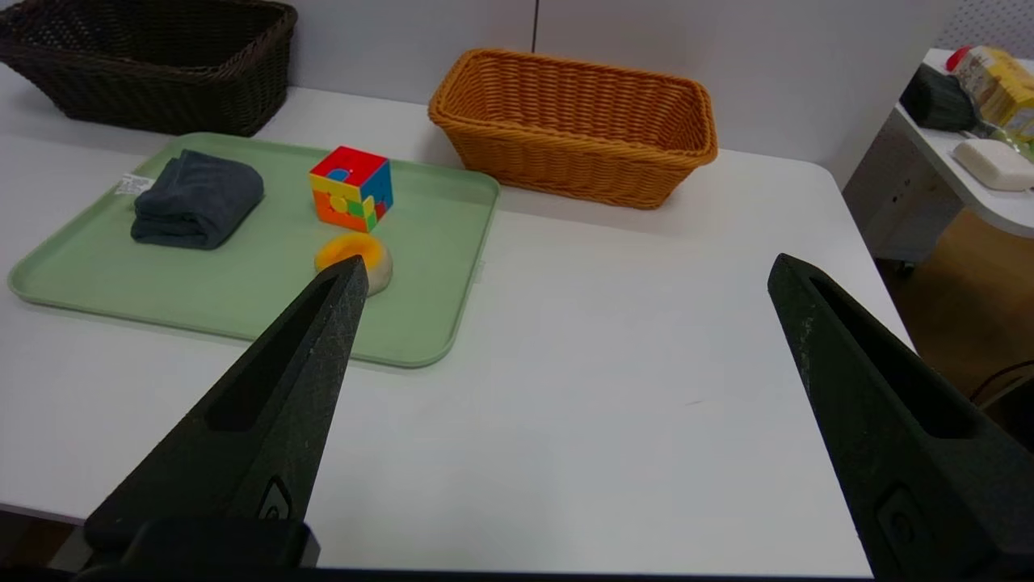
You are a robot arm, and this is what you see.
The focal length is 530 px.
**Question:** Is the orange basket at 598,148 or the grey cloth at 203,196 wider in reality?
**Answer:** The orange basket

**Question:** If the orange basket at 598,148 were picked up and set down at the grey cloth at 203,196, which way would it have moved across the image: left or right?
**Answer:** Left

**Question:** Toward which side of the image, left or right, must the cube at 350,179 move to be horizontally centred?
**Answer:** Right

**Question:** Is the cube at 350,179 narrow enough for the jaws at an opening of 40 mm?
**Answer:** No

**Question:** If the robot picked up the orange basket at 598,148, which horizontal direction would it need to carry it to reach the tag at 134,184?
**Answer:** Left

